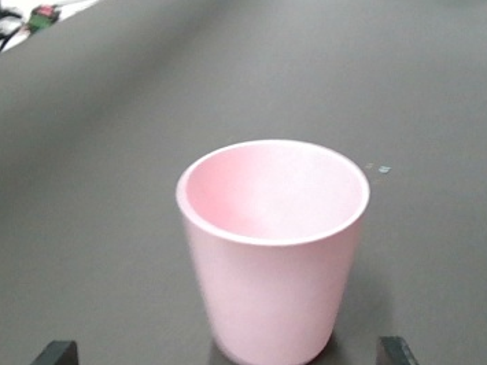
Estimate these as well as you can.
I'd like the real length of the pink cup, please.
A: 450 millimetres B: 211 millimetres C: 99 millimetres
C
For the pink cup, is its width over 42 millimetres?
A: No B: Yes
B
I want to know how far the pink cup is from the camera.
A: 252 millimetres B: 541 millimetres
A
